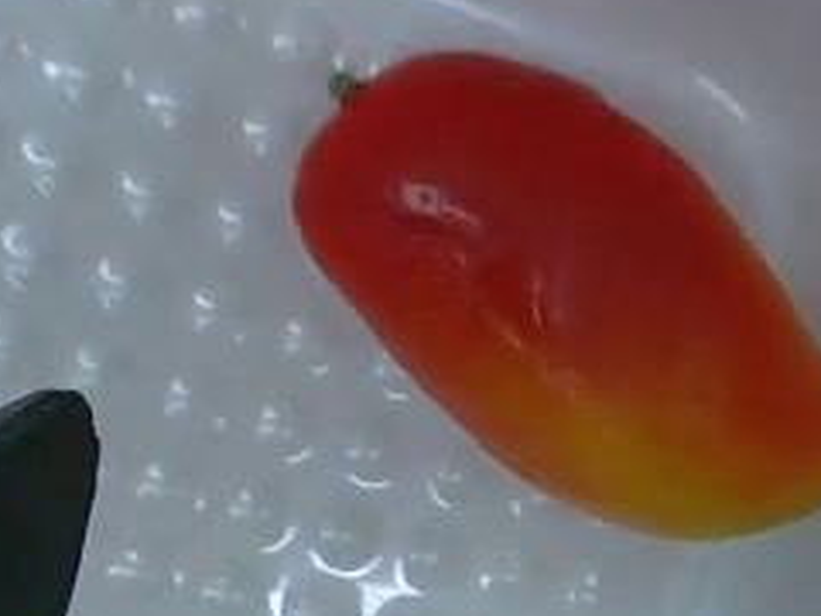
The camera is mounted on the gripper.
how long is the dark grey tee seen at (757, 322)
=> No dark grey tee in view
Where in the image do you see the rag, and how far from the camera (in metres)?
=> Not in the image
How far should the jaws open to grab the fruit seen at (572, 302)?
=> 0.058 meters
